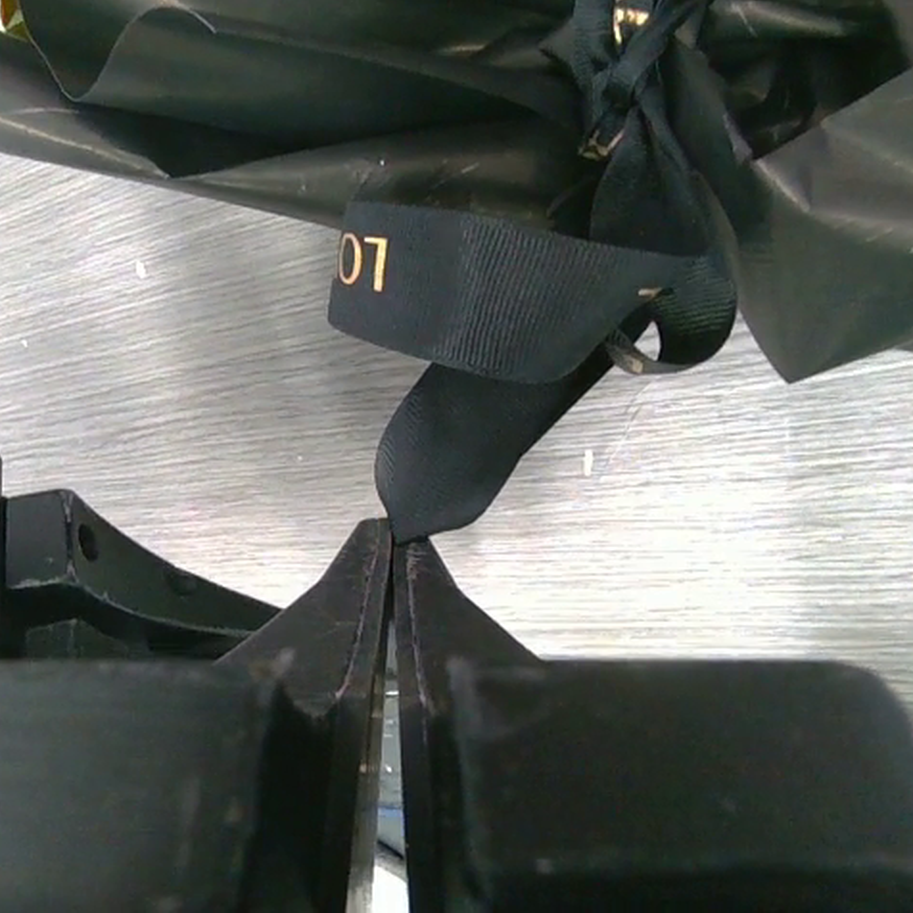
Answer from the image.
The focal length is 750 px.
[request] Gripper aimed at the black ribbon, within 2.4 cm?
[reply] No.
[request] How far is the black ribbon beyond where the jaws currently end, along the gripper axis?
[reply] 0.9 cm.
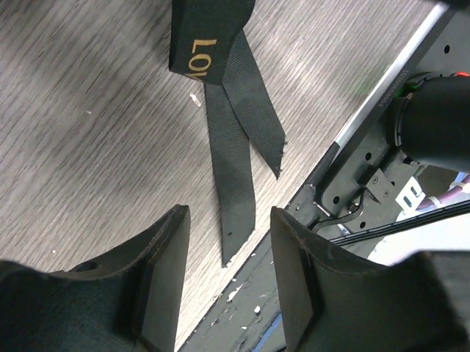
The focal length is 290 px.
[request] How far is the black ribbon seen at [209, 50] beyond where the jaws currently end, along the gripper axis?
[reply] 2.7 cm.
